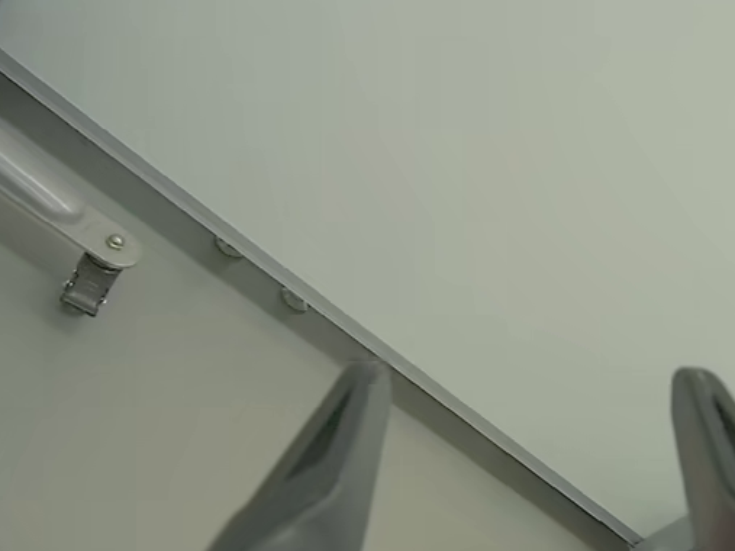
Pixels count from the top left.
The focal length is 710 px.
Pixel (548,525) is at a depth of 36 inches.
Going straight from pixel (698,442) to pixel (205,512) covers 24 inches.
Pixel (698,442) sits 3 inches from the camera.
